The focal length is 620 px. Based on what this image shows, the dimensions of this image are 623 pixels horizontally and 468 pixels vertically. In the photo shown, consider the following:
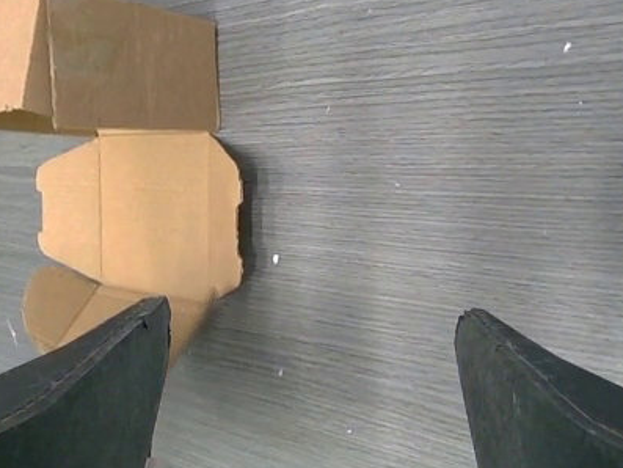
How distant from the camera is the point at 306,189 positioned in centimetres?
31.4

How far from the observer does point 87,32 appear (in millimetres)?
277

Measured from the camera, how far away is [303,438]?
32.8 cm

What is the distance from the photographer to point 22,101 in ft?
0.862

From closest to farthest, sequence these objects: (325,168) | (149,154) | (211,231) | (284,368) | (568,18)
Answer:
(568,18) → (325,168) → (284,368) → (211,231) → (149,154)

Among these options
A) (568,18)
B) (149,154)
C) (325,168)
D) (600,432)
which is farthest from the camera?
(149,154)

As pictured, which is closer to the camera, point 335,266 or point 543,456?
point 543,456

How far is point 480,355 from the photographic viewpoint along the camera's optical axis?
0.126 meters

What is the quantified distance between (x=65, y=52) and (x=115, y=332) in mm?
195

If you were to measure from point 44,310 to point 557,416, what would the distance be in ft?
1.237

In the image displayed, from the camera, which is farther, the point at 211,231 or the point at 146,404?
the point at 211,231

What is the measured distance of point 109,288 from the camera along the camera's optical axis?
0.412 m

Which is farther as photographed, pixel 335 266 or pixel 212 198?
pixel 212 198

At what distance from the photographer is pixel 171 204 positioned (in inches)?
14.65

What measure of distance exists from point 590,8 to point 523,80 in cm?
3.5

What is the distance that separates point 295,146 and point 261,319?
0.316 ft

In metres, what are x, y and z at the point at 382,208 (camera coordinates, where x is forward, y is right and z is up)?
(0.290, 0.033, 0.012)

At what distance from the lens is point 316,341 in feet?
1.044

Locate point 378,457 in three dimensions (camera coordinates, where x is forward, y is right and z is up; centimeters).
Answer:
(30.1, 3.3, -11.1)

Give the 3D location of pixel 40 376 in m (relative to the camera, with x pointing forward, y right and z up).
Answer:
(0.096, -0.042, -0.022)

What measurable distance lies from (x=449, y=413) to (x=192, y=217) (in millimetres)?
182

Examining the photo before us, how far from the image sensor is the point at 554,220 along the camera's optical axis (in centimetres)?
24.5

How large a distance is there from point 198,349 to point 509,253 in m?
0.198
